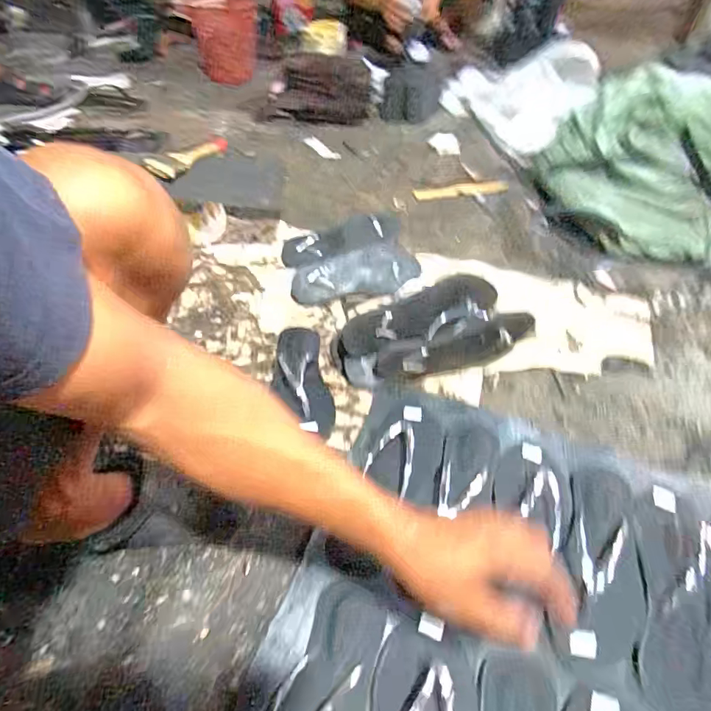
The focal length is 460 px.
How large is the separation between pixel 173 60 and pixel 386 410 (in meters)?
1.931

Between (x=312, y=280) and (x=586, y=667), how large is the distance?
66.8cm

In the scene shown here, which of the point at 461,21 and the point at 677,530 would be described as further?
the point at 461,21

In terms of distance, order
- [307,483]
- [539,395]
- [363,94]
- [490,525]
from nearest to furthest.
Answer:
1. [307,483]
2. [490,525]
3. [539,395]
4. [363,94]

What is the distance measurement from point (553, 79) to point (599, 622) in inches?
58.98

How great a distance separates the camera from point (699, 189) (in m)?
0.983

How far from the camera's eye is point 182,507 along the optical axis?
1.734 ft

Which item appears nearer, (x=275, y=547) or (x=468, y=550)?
(x=468, y=550)

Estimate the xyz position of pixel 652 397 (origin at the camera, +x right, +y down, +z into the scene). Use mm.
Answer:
(461, 66, 716)

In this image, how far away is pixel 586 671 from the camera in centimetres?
45.5

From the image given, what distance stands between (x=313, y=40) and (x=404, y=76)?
1.491 feet

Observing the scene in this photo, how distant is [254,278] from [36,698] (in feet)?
2.204

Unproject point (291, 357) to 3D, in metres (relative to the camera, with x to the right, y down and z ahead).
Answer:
(-0.096, 0.003, 0.685)

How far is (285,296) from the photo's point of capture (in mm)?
861

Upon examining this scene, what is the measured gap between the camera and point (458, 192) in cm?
114.9

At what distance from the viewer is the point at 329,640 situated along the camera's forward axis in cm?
48.3

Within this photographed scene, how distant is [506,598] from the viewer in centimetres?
35.4

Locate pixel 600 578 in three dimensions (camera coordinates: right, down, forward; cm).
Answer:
(25.5, 23.2, 47.9)

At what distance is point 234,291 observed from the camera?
0.875 meters

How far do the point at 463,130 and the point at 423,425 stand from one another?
1.093m

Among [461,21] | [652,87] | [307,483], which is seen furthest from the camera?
[461,21]

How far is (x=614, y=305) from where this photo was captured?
2.825 ft

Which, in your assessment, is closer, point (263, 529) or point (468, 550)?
point (468, 550)
